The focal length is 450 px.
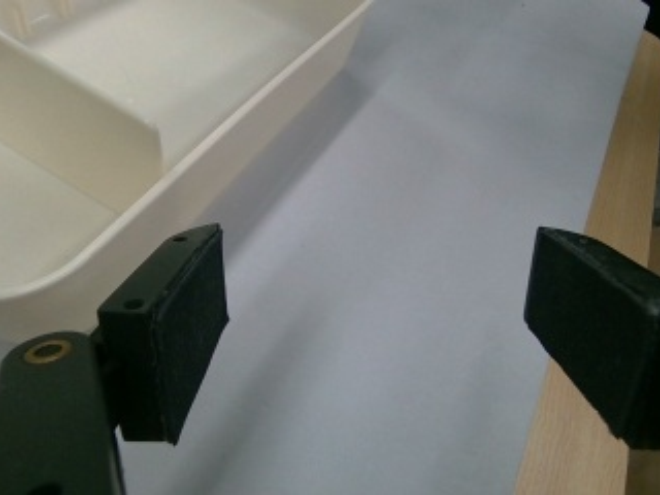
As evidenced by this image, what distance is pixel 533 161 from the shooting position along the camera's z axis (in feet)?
0.848

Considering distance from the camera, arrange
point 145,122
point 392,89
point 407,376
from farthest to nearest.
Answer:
point 392,89 > point 407,376 > point 145,122

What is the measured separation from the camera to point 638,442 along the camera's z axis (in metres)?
0.073

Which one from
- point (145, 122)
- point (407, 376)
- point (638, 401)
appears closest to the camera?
point (638, 401)

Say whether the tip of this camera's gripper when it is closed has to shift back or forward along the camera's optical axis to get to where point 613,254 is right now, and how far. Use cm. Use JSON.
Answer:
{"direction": "back", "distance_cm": 2.7}

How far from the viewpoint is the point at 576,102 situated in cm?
30.6

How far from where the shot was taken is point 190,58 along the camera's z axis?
0.745 ft

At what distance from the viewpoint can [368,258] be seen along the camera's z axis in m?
0.193

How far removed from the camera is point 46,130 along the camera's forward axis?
5.88 inches

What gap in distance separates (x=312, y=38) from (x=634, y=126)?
0.255 m

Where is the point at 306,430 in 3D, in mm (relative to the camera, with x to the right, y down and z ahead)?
(-8, 61, 150)

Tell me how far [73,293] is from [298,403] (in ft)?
0.262

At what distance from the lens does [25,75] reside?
0.432 feet

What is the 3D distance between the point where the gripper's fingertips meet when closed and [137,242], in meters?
0.066

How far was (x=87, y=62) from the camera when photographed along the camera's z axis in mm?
208

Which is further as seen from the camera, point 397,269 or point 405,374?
point 397,269

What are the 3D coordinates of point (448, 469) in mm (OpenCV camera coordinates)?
(41, 77, 155)

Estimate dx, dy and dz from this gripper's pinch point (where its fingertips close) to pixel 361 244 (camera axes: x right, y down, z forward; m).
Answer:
(0.003, -0.008, 0.084)

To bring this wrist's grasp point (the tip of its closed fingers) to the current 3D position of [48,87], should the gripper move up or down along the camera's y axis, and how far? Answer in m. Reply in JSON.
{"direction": "up", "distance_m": 0.054}

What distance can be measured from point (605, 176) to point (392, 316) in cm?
20.7

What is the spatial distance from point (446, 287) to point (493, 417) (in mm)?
55

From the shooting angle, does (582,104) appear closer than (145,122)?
No

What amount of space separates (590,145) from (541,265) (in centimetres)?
23.0

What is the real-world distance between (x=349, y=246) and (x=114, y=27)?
0.540ft

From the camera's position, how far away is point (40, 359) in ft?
0.216

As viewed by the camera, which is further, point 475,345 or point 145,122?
point 475,345

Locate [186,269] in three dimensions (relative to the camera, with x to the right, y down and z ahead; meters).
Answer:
(-0.026, 0.004, 0.081)
